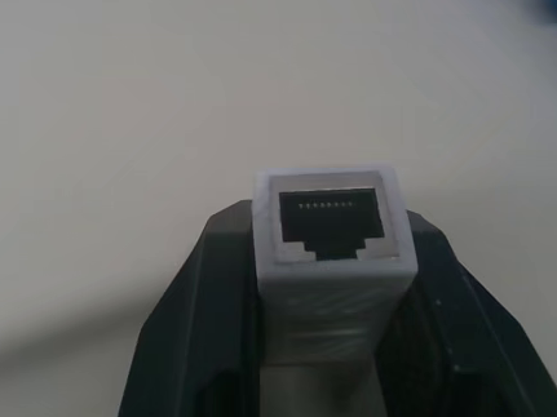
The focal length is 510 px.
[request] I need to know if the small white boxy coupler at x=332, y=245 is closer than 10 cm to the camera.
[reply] yes
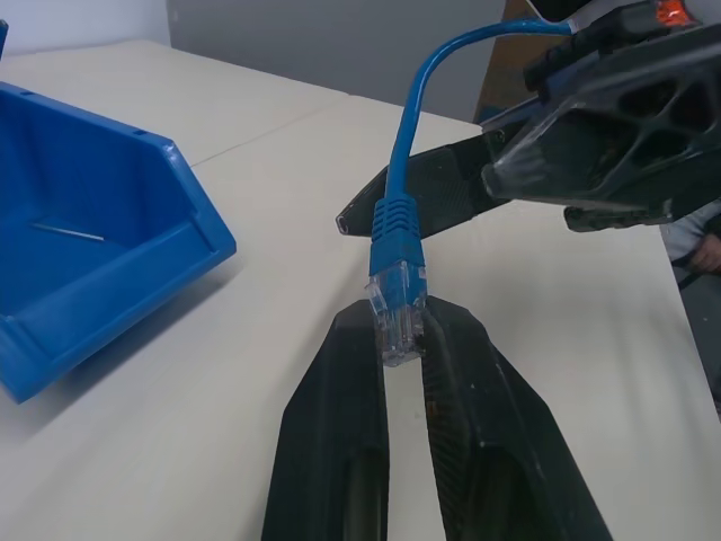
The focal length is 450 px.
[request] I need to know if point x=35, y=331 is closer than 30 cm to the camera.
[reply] yes
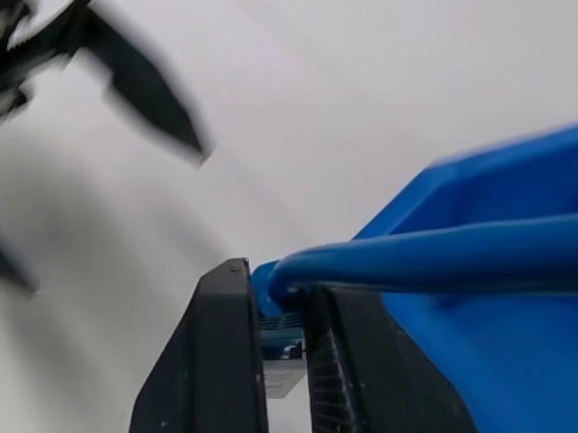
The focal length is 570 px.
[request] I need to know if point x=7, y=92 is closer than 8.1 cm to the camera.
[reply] no
